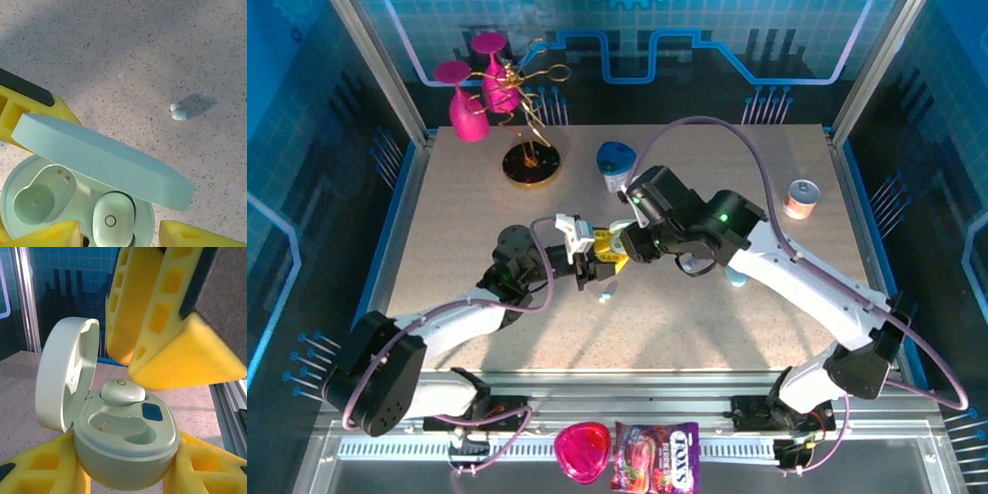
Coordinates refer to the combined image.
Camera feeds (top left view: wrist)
Looking at the wrist feed, should the fingers be moved up or down to point at the case @ [16, 177]? -> Direction: up.
lateral offset of the case @ [16, 177] from the gripper fingers? [centimetres] -> 3.8 cm to the left, more or less.
How far away along the pointing direction is the case @ [16, 177] from the gripper fingertips? [centimetres] -> Approximately 1.7 cm.
